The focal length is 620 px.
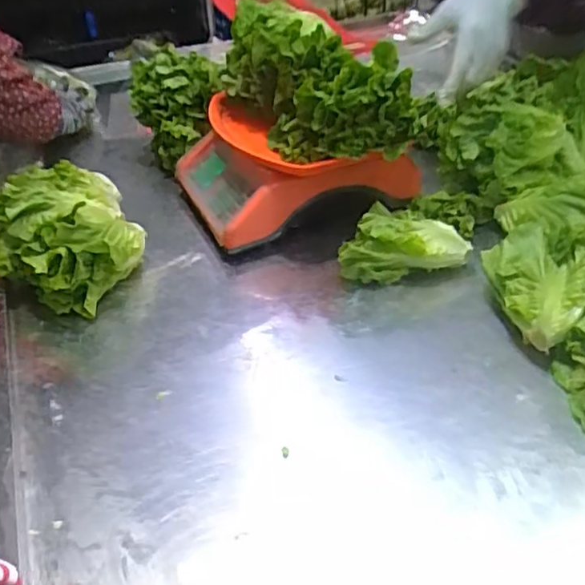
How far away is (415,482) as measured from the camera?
53.0 centimetres

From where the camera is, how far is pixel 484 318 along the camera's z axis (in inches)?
28.39

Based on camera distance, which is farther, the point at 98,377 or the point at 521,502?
the point at 98,377

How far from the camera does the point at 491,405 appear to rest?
59.8 centimetres

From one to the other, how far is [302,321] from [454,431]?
0.225m

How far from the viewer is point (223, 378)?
25.37 inches

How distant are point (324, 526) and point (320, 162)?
0.427 metres

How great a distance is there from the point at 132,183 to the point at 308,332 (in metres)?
0.516

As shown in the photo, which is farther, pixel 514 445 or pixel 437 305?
pixel 437 305

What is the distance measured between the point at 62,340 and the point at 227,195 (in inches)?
12.67

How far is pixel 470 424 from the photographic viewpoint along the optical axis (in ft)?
1.898

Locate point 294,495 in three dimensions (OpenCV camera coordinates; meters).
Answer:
(0.002, 0.173, 0.528)

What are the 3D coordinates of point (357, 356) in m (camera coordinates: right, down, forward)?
(0.069, 0.068, 0.664)

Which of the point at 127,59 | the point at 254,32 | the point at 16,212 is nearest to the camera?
the point at 16,212

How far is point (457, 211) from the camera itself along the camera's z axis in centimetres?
84.5

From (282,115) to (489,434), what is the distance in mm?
468

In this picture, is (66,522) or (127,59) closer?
(66,522)

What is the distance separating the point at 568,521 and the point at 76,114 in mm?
1049

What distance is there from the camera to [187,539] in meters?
0.495

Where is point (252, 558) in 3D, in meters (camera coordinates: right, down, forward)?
(-0.032, 0.211, 0.489)

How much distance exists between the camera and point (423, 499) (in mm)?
516

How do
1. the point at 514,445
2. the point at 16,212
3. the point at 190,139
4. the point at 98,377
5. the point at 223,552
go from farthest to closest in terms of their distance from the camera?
the point at 190,139 → the point at 16,212 → the point at 98,377 → the point at 514,445 → the point at 223,552

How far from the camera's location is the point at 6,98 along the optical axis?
935 mm
